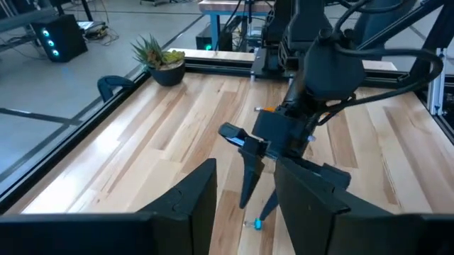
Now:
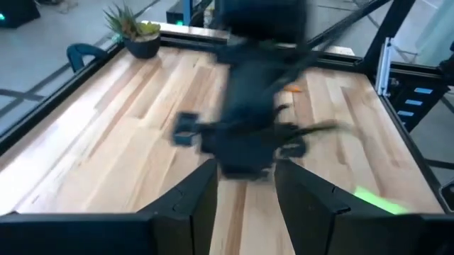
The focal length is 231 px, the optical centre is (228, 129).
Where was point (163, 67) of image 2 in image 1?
[188, 94]
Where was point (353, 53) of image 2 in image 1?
[395, 68]
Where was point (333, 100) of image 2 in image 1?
[374, 123]
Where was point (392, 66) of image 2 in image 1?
[447, 79]
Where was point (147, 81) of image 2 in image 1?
[171, 109]
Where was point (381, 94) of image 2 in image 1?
[435, 114]
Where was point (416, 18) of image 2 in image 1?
out of view
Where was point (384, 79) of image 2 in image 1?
[438, 96]
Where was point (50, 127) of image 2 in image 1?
[75, 161]
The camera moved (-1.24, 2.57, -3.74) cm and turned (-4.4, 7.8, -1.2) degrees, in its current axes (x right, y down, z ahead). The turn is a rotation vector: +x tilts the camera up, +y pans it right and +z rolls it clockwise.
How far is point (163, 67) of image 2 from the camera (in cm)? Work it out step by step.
Same point in image 1: (188, 94)
Lens distortion: small
With the camera's turn undone = (188, 94) rotated by (4.4, -7.8, 1.2) degrees = (155, 73)
Disparity in x = 155 - 163 = -8 px, too small to triangulate
Depth ≈ 63.0 cm
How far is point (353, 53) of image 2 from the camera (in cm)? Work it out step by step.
Same point in image 1: (395, 68)
Lens distortion: small
With the camera's turn undone = (395, 68) rotated by (4.4, -7.8, 1.2) degrees = (355, 58)
Disparity in y = 58 - 53 = 5 px, too small to triangulate
Depth ≈ 73.3 cm
